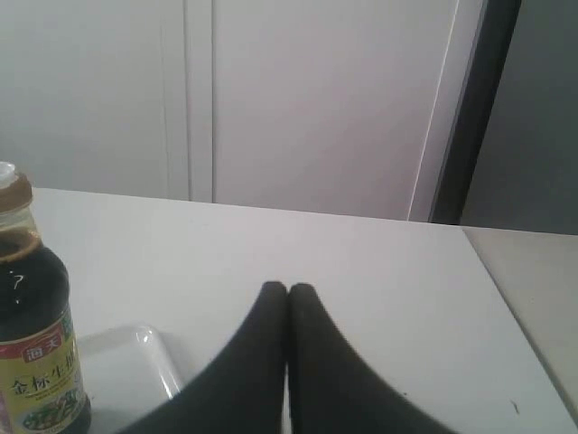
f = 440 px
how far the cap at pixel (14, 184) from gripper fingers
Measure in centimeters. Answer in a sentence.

The gap between the jaw tips and the cap at pixel (14, 184) is about 22.4 centimeters.

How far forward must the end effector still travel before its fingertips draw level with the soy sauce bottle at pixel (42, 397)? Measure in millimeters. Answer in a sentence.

The soy sauce bottle at pixel (42, 397) lies ahead of the gripper tips, along the gripper axis, by 144 millimeters.

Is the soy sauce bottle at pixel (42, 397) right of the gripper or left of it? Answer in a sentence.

Relative to the end effector, the soy sauce bottle at pixel (42, 397) falls on the left.

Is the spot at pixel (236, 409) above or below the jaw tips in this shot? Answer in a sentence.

In the shot, the spot at pixel (236, 409) is below the jaw tips.

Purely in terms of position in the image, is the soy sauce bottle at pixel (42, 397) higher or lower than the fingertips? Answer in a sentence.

In the image, the soy sauce bottle at pixel (42, 397) appears lower than the fingertips.

